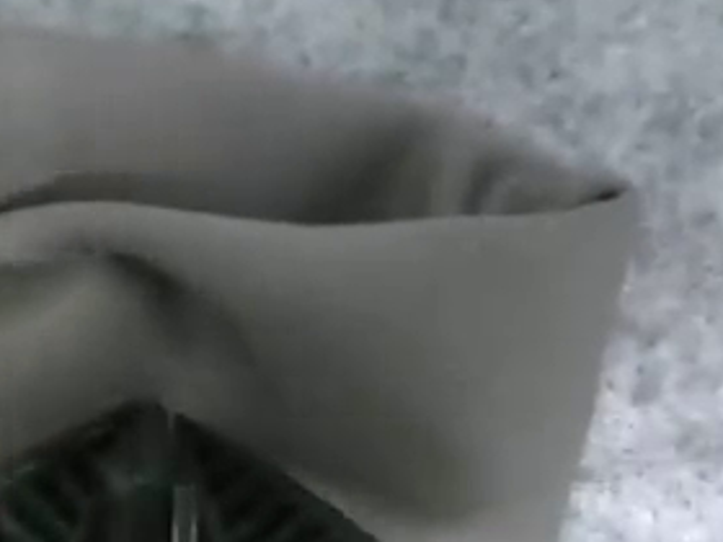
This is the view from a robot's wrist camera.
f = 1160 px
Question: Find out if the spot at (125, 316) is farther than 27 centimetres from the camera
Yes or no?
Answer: No.

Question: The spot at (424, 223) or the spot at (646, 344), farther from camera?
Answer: The spot at (646, 344).

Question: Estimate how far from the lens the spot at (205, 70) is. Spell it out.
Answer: Eleven centimetres.

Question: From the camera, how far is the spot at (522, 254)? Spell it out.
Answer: Eleven centimetres.

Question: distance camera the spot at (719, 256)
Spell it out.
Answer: Thirteen centimetres.

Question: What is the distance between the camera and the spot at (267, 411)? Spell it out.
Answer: Twelve centimetres.

